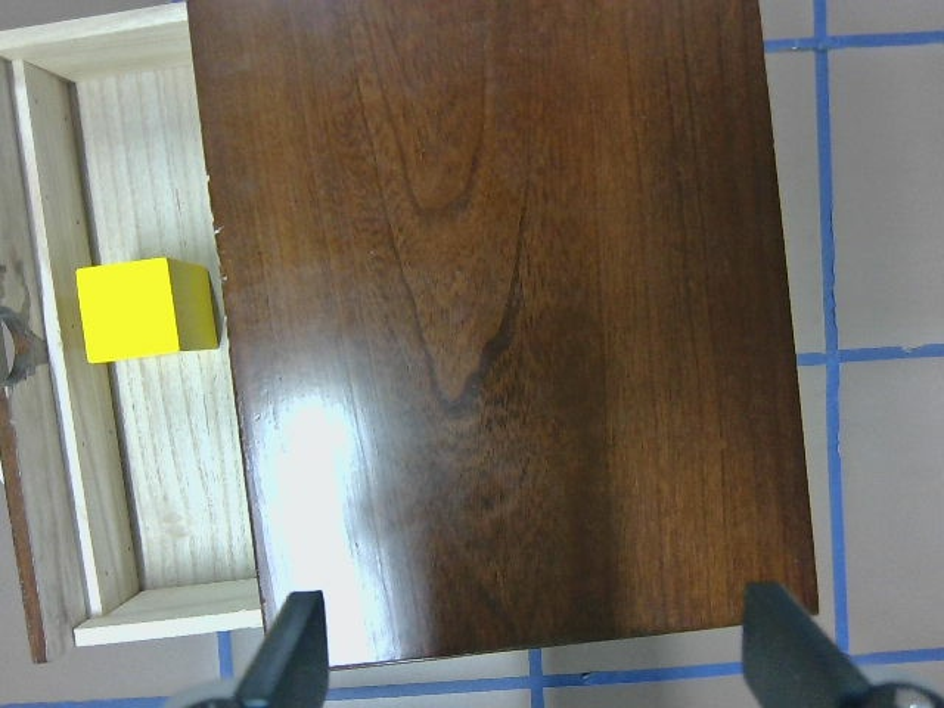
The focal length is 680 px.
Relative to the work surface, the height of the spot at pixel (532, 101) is two hundred nineteen millimetres.
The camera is five hundred thirty millimetres above the work surface.
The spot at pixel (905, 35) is zero millimetres above the work surface.
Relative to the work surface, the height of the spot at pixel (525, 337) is two hundred eighteen millimetres.
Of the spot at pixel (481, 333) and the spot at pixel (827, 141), the spot at pixel (481, 333) is higher.
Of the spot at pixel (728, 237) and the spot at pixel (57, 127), the spot at pixel (57, 127) is lower.
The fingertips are three hundred seventy-one millimetres off the work surface.
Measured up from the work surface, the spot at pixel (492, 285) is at two hundred nineteen millimetres.
